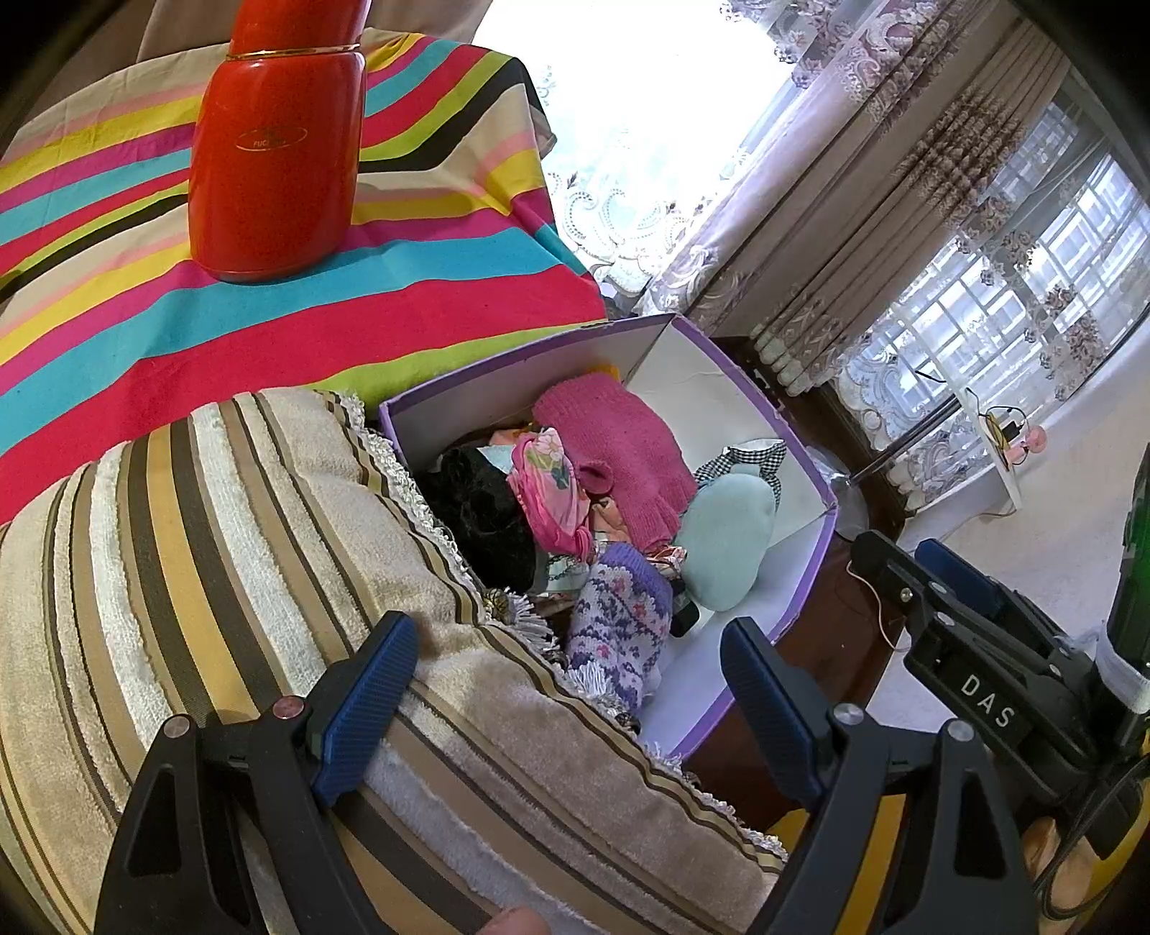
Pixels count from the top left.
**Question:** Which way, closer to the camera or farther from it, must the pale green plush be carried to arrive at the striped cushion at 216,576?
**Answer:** Closer

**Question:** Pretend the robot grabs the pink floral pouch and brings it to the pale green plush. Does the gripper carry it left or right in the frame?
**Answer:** Right

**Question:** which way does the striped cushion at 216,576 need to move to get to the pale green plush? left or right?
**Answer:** Right

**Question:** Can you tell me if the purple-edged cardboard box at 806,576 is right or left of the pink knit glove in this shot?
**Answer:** Right

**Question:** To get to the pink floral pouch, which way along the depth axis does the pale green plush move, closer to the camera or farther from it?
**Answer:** Closer

